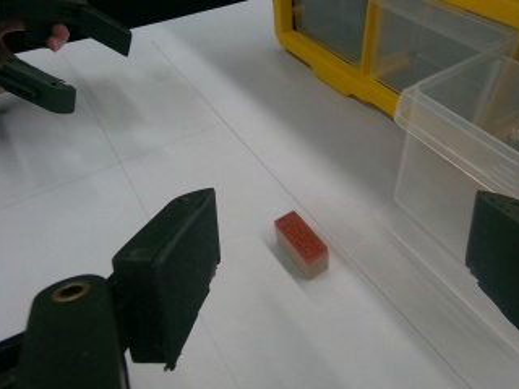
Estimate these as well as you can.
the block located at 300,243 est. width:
2.0 centimeters.
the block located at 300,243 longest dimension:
4.1 centimeters.
